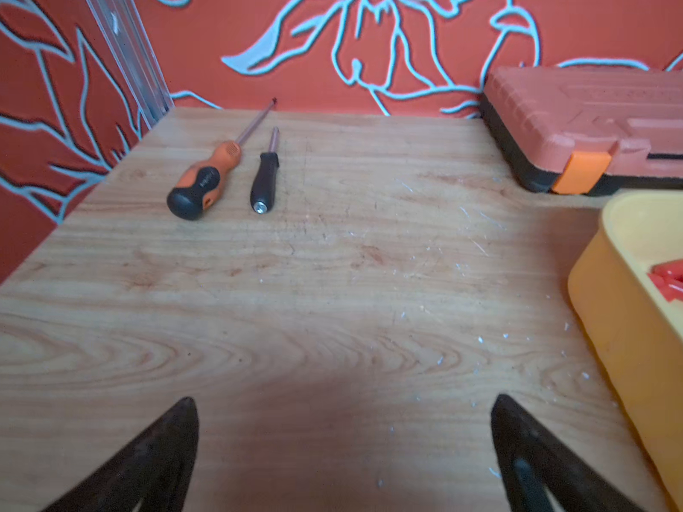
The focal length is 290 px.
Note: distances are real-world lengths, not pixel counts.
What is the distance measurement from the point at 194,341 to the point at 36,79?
31.5cm

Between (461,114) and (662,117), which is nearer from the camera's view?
(662,117)

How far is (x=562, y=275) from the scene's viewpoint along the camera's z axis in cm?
23.1

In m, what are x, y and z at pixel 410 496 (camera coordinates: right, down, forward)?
(0.035, 0.113, 0.148)

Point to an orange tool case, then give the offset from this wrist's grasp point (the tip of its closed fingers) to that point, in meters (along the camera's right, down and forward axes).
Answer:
(615, 124), offset (0.262, -0.166, 0.174)

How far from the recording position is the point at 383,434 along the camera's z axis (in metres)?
0.17

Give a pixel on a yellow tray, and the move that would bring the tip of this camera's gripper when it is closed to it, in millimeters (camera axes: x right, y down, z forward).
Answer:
[636, 355], offset (154, 1, 54)

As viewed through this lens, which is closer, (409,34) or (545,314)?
(545,314)

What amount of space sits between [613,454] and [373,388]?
127mm

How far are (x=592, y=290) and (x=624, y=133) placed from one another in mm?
178

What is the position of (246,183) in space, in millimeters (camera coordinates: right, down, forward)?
(-103, -74, 309)

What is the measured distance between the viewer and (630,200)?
0.19 metres

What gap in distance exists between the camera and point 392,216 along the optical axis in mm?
276

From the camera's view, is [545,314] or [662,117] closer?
[545,314]

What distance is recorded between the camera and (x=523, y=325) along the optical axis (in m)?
0.20

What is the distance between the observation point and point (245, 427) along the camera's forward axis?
0.17 meters

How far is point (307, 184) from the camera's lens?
308 mm

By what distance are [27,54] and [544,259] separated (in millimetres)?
515

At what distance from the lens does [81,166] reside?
335 mm
